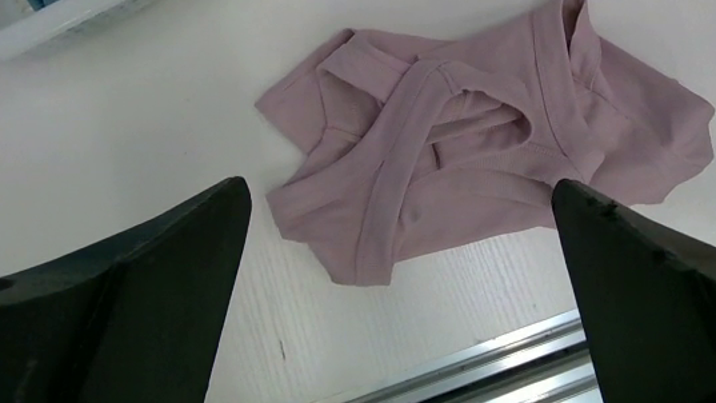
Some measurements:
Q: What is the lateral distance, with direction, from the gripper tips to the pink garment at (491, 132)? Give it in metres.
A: 0.056 to the right
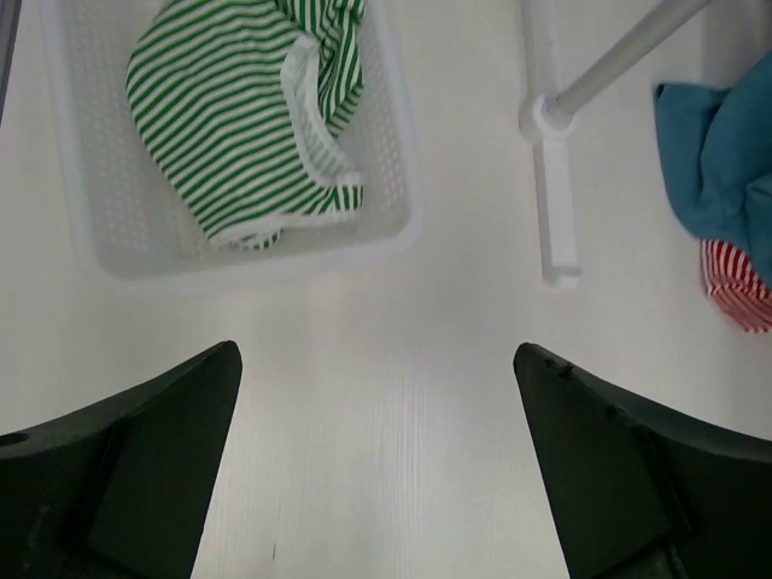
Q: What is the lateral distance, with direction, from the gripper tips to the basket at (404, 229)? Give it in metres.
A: 0.014 to the right
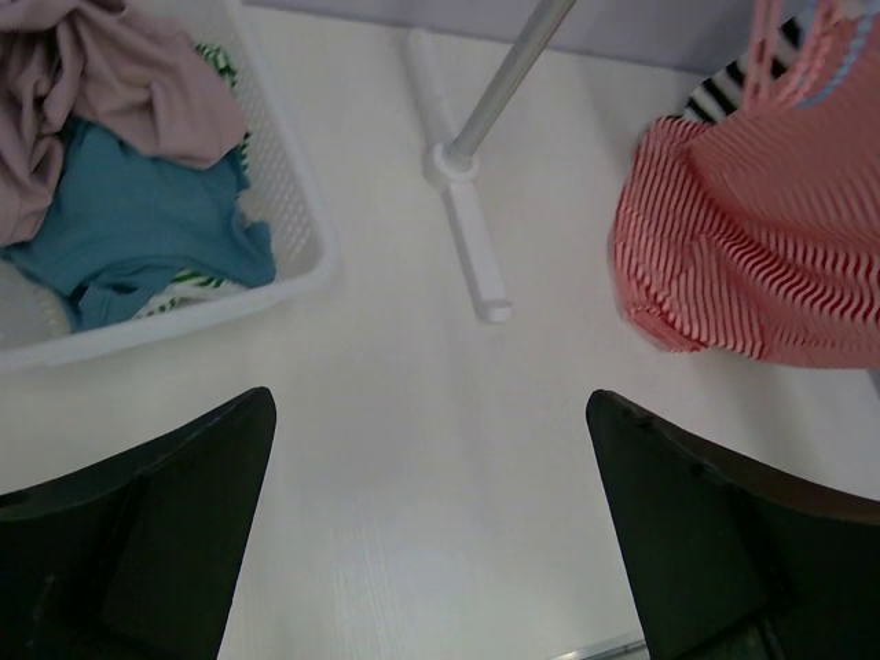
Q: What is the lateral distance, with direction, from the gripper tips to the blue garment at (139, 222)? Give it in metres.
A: 0.215 to the left
